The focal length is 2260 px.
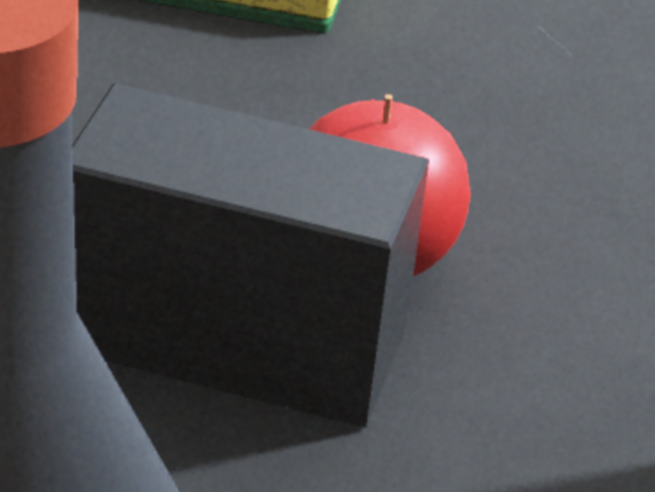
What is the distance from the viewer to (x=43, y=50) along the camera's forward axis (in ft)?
1.095

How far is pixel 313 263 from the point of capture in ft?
2.241

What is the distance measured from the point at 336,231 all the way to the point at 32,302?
31.7 cm

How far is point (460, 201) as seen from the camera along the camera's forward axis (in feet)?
2.474

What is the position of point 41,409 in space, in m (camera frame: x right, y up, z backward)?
(-0.047, -0.027, -0.373)

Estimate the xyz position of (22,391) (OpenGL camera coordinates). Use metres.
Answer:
(-0.050, -0.024, -0.370)

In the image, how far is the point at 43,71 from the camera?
1.103 feet

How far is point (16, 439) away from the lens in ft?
1.218

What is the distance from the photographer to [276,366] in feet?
2.334

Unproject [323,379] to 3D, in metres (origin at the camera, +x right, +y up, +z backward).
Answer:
(-0.001, -0.042, -0.709)

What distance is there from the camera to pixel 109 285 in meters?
0.711

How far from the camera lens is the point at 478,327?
762mm

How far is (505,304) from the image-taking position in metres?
0.773
